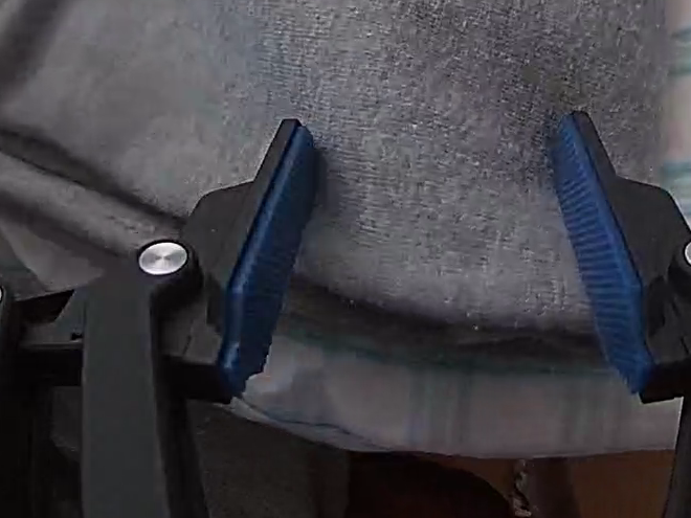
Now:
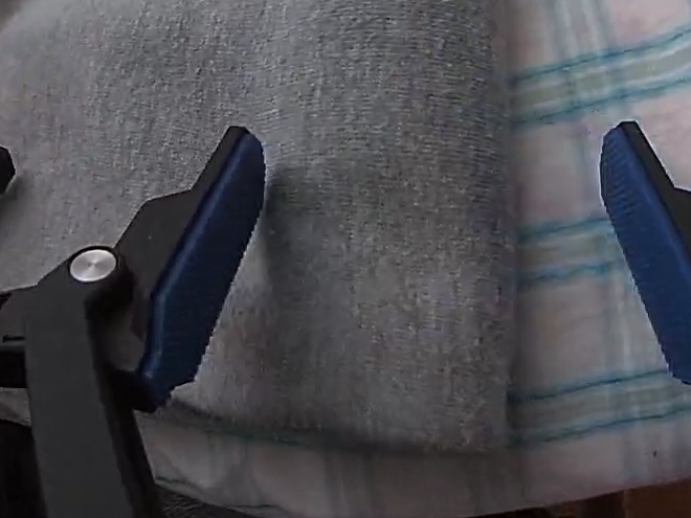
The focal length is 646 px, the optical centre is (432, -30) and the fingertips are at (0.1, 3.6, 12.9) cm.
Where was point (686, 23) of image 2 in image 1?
out of view
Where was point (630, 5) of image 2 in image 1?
out of view
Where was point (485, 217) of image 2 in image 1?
[635, 148]
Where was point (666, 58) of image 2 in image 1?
out of view
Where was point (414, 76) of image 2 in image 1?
[609, 8]
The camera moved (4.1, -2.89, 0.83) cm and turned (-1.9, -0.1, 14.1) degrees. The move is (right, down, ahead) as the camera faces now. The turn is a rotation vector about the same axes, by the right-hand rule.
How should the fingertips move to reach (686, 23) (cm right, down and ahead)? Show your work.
Same point in image 1: out of view, so can't triangulate
Depth by eye ≈ 13.5 cm
Right of the camera ≈ 5.6 cm
Down from the camera ≈ 1.2 cm
From the fingertips = (right, down, depth) - fingertips = (5.6, 1.2, 13.5) - (0.1, 3.6, 12.9) = (5.5, -2.4, 0.6) cm
Is that point where the fingertips would close? no
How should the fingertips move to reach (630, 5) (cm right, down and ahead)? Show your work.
Same point in image 1: out of view, so can't triangulate
Depth by eye ≈ 14.2 cm
Right of the camera ≈ 4.5 cm
Down from the camera ≈ 0.8 cm
From the fingertips = (right, down, depth) - fingertips = (4.5, 0.8, 14.2) - (0.1, 3.6, 12.9) = (4.4, -2.8, 1.3) cm
Is that point where the fingertips would close? no
